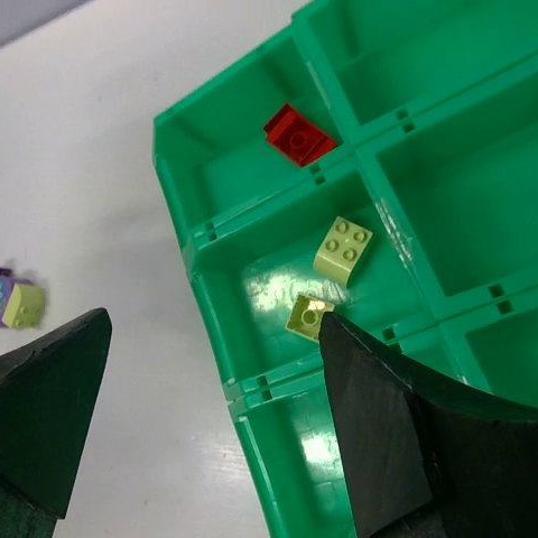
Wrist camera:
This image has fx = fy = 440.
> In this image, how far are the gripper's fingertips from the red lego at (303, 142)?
24.1 centimetres
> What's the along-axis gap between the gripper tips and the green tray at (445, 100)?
16.7 centimetres
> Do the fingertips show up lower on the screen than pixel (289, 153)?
yes
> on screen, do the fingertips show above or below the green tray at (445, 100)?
below
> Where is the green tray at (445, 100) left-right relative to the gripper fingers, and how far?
right: 13.5 centimetres
